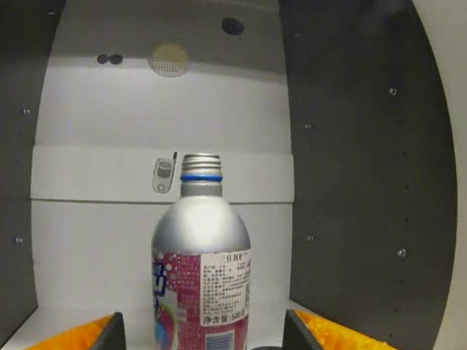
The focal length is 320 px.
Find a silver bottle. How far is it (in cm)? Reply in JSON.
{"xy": [200, 284], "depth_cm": 15.3}
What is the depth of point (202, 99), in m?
0.397
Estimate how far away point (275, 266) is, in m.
0.397
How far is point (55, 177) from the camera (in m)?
0.341
